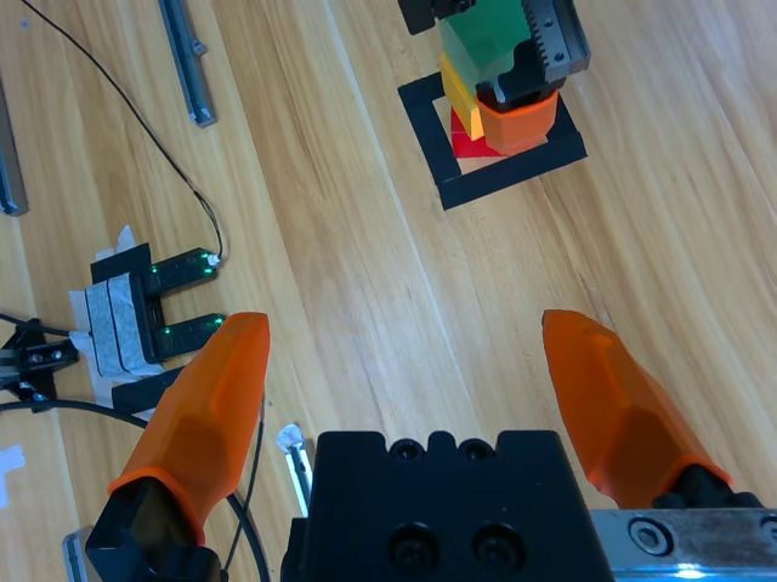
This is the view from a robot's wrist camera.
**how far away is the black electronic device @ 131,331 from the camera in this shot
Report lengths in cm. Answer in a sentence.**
Relative to the camera, the black electronic device @ 131,331 sits at a depth of 35.2 centimetres.

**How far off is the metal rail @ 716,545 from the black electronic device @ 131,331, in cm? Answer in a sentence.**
The real-world distance between the black electronic device @ 131,331 and the metal rail @ 716,545 is approximately 37.0 centimetres.

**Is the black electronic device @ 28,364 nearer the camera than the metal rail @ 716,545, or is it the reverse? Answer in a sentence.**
Between the black electronic device @ 28,364 and the metal rail @ 716,545, the one closer to the camera is the metal rail.

